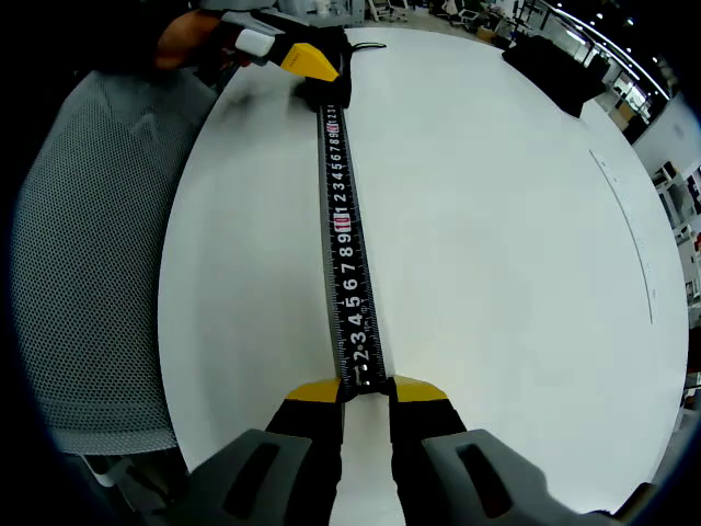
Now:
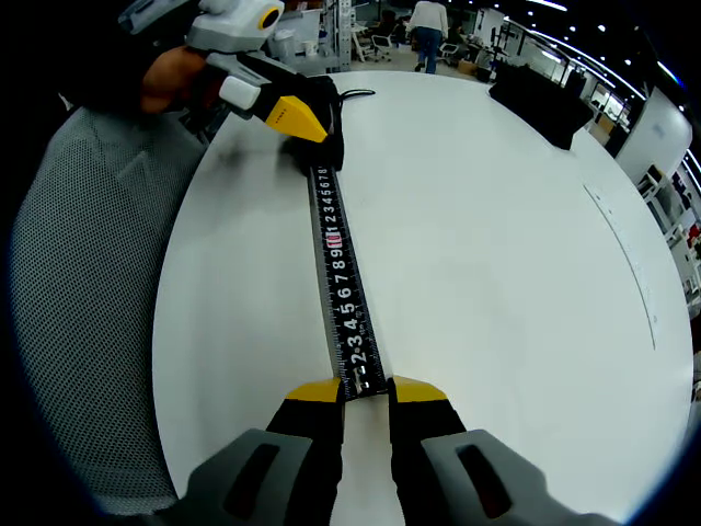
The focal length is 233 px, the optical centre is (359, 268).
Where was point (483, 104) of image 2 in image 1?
[497, 67]
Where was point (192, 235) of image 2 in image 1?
[204, 168]
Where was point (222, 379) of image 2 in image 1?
[225, 294]
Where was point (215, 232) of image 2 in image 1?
[227, 164]
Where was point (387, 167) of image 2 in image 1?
[394, 108]
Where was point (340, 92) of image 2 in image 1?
[351, 43]
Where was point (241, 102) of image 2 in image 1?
[256, 50]
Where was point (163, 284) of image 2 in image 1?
[174, 214]
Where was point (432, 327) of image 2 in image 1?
[428, 247]
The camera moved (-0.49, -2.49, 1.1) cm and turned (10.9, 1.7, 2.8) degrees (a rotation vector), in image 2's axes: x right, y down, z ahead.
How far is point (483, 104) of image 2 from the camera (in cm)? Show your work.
Same point in image 1: (497, 67)
Lens distortion: too large to triangulate
Depth ≈ 33.9 cm
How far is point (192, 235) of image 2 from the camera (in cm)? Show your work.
Same point in image 1: (204, 168)
Lens distortion: too large to triangulate
Depth ≈ 17.7 cm
